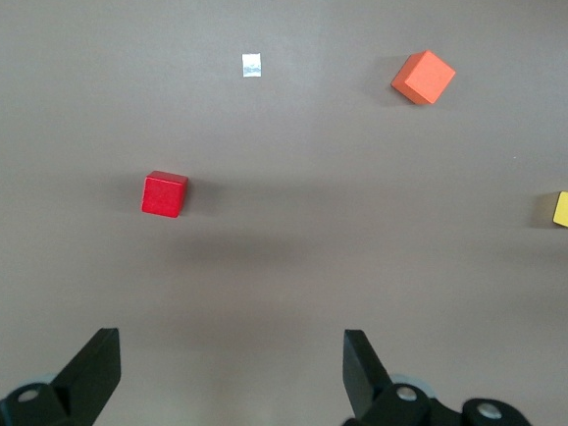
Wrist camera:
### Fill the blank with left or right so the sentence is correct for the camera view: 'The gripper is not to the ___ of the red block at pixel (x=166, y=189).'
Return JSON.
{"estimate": "left"}

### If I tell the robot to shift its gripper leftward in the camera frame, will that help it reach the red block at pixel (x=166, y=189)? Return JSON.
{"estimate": "yes"}

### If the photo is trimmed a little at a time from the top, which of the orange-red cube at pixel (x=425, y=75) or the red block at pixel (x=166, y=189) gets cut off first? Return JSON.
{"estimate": "the orange-red cube"}

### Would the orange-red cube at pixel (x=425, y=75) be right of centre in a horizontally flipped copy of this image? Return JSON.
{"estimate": "no"}

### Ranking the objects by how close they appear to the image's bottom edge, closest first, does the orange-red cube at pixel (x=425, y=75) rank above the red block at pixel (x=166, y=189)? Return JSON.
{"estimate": "no"}

